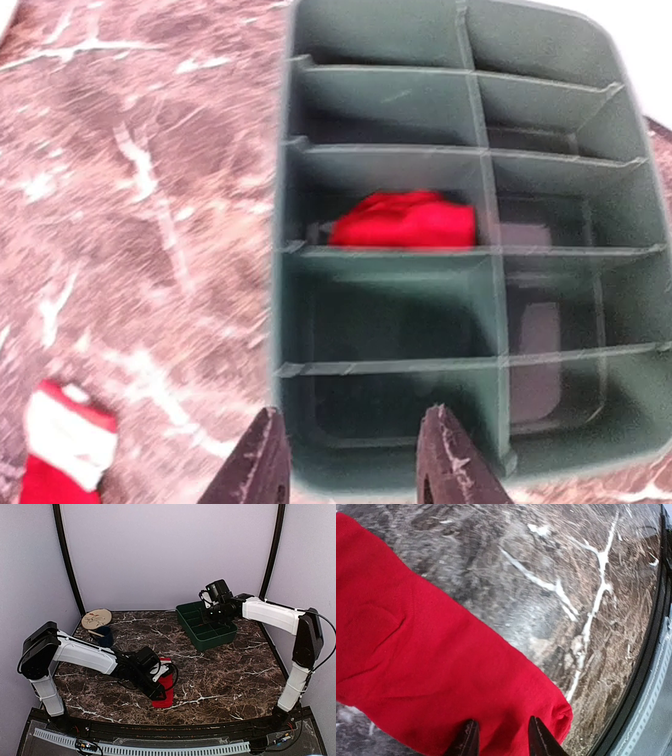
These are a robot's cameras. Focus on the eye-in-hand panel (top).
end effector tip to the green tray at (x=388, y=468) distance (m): 0.152
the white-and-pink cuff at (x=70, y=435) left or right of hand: left
